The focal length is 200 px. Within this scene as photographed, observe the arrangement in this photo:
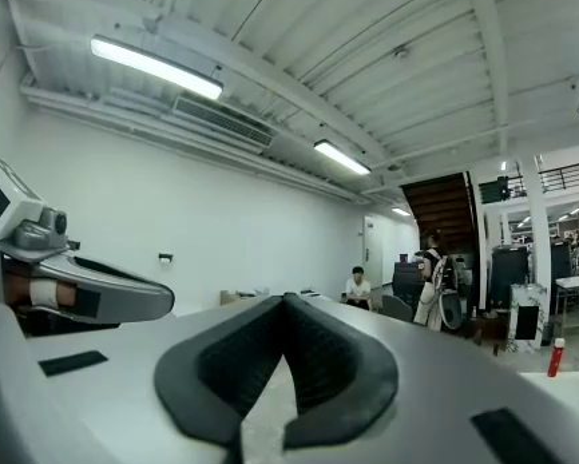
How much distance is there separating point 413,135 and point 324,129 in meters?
1.24

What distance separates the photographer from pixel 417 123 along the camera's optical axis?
1.98 meters

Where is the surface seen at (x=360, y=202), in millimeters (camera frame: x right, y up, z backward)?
(1610, 636, -4409)

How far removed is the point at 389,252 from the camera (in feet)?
19.29

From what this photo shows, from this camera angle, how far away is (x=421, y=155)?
111.23 inches

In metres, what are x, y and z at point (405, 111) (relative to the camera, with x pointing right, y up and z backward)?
(1.312, 1.284, -1.802)

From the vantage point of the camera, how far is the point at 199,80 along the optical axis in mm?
1205

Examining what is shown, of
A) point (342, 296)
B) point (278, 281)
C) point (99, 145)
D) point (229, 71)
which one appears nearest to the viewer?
point (229, 71)

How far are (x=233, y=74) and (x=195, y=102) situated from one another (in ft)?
1.65

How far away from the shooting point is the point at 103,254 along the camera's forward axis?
185.5 cm

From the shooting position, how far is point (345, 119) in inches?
78.72

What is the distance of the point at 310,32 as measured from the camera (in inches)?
40.36

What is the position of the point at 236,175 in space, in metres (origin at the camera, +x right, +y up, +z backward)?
(-0.809, 0.830, -2.887)

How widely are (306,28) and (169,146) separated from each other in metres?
2.10

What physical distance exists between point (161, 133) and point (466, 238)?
538.7 centimetres

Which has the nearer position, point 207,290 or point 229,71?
point 229,71

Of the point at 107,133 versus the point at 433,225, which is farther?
the point at 433,225

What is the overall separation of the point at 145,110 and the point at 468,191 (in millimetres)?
5215

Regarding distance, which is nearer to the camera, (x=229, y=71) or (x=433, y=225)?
(x=229, y=71)

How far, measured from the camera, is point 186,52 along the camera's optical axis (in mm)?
1173

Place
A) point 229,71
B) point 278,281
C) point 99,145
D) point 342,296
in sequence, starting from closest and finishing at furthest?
point 229,71
point 99,145
point 278,281
point 342,296

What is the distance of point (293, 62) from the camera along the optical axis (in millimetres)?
1319

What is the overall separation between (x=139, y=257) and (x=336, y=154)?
268.4cm
